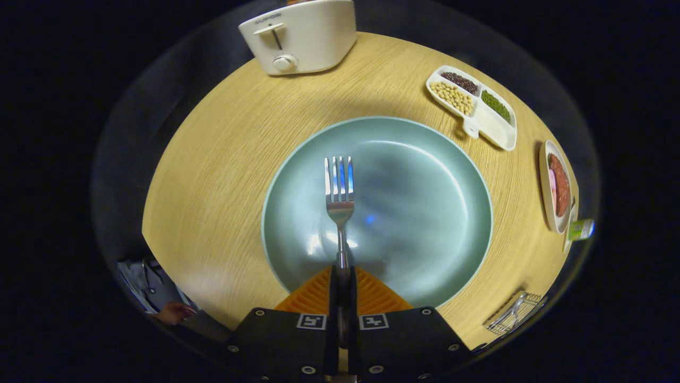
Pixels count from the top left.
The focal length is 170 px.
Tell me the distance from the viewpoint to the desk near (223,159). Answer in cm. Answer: 19 centimeters
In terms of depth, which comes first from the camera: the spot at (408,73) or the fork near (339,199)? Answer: The fork near (339,199)
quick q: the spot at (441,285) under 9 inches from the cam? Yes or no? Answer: Yes
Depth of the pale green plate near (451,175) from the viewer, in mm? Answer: 156 millimeters
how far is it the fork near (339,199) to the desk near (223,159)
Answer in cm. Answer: 18 centimeters
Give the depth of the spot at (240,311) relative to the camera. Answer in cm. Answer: 16 centimeters
